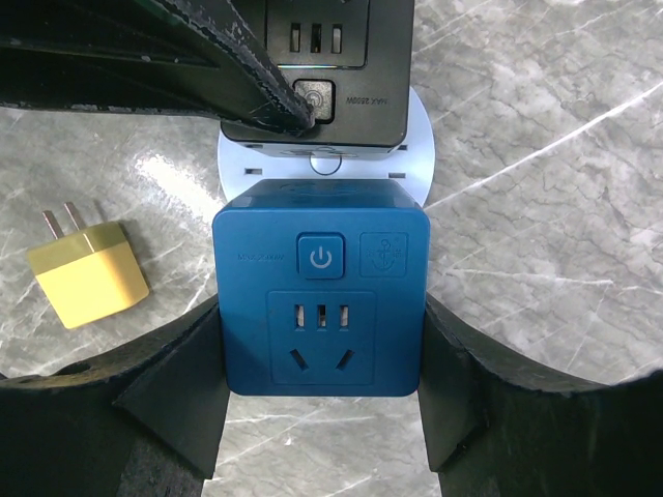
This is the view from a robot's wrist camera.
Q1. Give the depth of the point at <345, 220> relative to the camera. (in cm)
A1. 10.8

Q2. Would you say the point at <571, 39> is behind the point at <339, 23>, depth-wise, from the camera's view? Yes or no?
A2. Yes.

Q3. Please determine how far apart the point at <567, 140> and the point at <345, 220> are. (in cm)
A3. 16.4

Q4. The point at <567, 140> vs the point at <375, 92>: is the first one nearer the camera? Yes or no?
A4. No.

